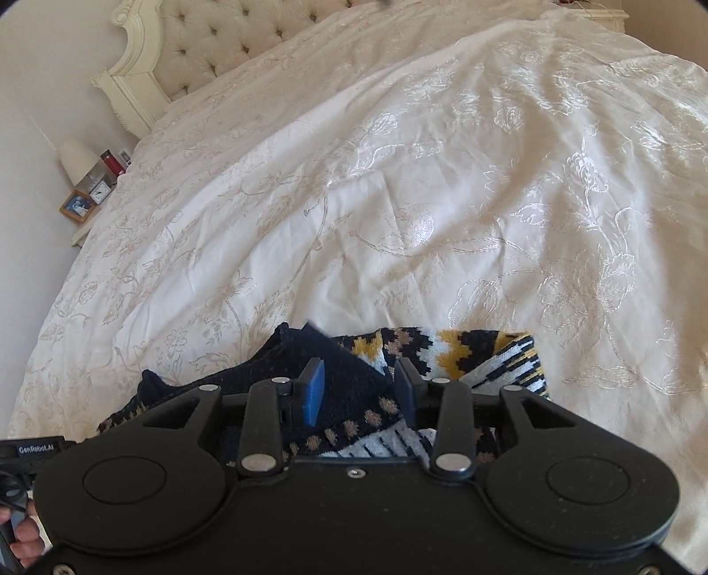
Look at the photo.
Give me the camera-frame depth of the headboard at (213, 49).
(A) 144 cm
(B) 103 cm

(B)

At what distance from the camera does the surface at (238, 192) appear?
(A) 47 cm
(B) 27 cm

(A)

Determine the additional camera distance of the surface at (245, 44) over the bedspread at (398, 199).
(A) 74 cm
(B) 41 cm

(A)

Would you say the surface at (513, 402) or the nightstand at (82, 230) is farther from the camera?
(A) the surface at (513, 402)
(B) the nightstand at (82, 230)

(B)

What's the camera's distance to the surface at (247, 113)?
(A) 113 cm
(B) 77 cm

(B)

